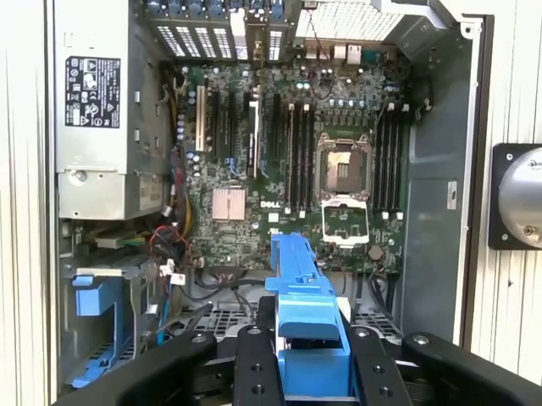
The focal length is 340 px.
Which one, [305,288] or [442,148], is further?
[442,148]

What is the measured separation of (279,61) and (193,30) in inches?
5.12

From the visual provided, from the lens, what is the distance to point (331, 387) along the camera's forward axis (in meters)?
0.102

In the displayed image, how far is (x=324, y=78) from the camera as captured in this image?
0.461 meters

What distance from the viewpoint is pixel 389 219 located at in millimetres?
482

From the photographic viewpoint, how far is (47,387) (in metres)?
0.323

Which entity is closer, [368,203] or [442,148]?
[442,148]

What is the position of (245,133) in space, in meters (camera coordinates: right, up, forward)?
(-0.036, 0.104, 0.468)

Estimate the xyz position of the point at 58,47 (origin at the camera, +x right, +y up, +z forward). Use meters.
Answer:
(-0.198, 0.149, 0.308)

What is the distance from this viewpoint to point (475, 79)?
322mm

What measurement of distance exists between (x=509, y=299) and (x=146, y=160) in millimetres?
568

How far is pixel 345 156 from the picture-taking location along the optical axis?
47.2 centimetres

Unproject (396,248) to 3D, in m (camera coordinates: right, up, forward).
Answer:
(0.183, -0.059, 0.485)

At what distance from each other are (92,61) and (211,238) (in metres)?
0.261

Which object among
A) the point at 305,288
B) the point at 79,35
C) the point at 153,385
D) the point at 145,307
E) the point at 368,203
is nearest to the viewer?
the point at 153,385

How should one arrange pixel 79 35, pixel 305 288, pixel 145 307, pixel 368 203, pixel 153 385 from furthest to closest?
pixel 368 203 > pixel 145 307 > pixel 79 35 > pixel 305 288 > pixel 153 385

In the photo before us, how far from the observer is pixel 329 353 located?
4.08 inches

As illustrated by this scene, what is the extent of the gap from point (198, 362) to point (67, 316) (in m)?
0.314

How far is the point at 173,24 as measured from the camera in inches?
14.03

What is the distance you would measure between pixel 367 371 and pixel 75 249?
1.126 ft

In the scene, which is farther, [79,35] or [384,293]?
[384,293]

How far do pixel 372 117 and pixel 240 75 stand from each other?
19.2 cm

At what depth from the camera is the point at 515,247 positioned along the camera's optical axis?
20.00 inches
